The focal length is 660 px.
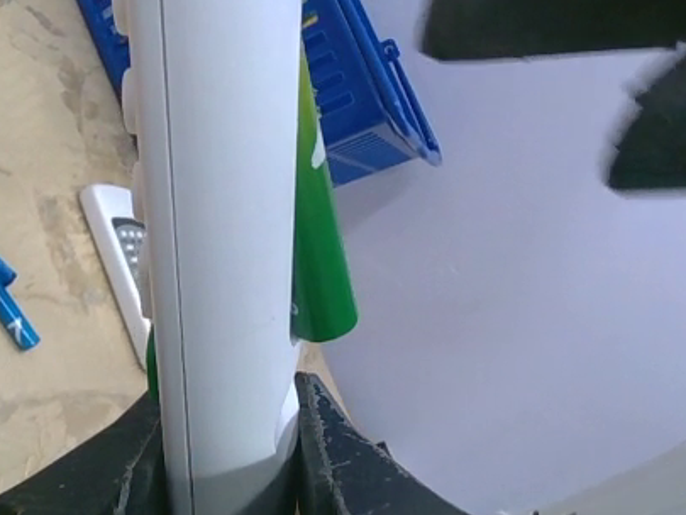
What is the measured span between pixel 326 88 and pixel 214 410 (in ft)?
1.369

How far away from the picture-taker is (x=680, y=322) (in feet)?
2.340

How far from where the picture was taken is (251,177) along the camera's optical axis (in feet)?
0.243

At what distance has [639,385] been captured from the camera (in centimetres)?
72.9

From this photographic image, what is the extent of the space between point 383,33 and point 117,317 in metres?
0.492

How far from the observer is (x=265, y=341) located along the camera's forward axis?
0.086 m

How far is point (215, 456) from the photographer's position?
0.297ft

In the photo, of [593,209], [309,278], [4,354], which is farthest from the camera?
[593,209]

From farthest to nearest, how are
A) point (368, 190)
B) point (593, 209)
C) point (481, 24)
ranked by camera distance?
point (368, 190), point (593, 209), point (481, 24)

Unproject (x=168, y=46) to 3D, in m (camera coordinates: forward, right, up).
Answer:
(0.066, -0.018, 0.021)

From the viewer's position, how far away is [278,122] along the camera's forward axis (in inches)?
2.91

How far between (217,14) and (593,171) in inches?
28.11

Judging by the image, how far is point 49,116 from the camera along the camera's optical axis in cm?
43.9

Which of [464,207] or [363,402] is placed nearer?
[464,207]

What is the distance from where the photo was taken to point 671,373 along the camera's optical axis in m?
0.720

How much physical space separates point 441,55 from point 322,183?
41 millimetres

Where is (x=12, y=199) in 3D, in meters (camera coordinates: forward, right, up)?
(0.366, -0.191, 0.034)

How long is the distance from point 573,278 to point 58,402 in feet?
1.861

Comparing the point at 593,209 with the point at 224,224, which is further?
the point at 593,209

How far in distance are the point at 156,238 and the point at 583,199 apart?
70.9cm

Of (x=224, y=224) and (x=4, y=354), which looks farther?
(x=4, y=354)

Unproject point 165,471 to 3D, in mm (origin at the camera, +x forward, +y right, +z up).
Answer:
(96, -27, -32)

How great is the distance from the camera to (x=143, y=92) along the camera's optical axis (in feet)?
0.224
